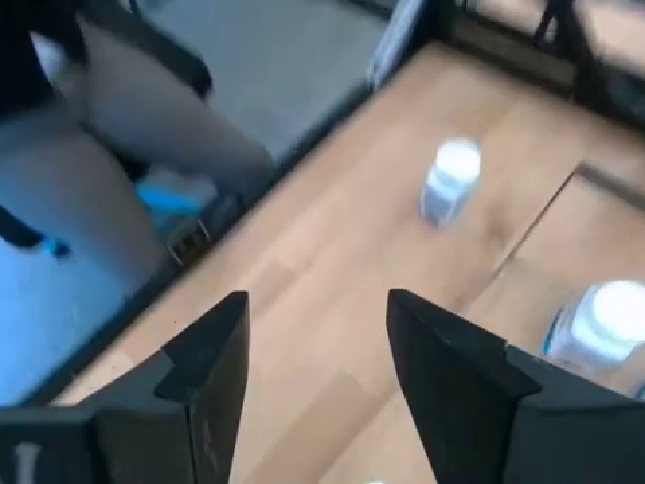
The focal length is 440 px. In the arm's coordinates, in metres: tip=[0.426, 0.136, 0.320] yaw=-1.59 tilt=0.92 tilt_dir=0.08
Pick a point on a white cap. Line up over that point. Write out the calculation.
White cap: pixel (628, 309)
Going straight down, the gripper lands at: (339, 455)
Error right in the picture: about 0.191 m
Error up in the picture: about 0.069 m
Picture right, in the arm's axes = (cos(yaw), sin(yaw)) = (cos(-1.59), sin(-1.59)) = (-0.019, -1.000)
Picture up, in the arm's axes = (-sin(yaw), cos(yaw)) = (1.000, -0.019)
Move = error right * picture right + error up * picture up = 0.191 * (-0.019, -1.000) + 0.069 * (1.000, -0.019) = (0.065, -0.192) m
Target = tip + move = (0.426, 0.136) + (0.065, -0.192) = (0.491, -0.056) m
Distance to move = sqrt(0.065^2 + (-0.192)^2) = 0.203 m
Lined up to begin with (within 0.02 m)? 0.203 >= 0.02, so no
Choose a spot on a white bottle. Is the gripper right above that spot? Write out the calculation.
White bottle: pixel (452, 179)
Going straight down, the gripper lands at: (339, 455)
Error right in the picture: about 0.117 m
Error up in the picture: about 0.217 m
Picture right, in the arm's axes = (cos(yaw), sin(yaw)) = (cos(-1.59), sin(-1.59)) = (-0.019, -1.000)
Picture up, in the arm's axes = (-sin(yaw), cos(yaw)) = (1.000, -0.019)
Move = error right * picture right + error up * picture up = 0.117 * (-0.019, -1.000) + 0.217 * (1.000, -0.019) = (0.215, -0.121) m
Target = tip + move = (0.426, 0.136) + (0.215, -0.121) = (0.641, 0.015) m
Distance to move = sqrt(0.215^2 + (-0.121)^2) = 0.247 m
Lined up (within 0.02 m)? 0.247 >= 0.02, so no
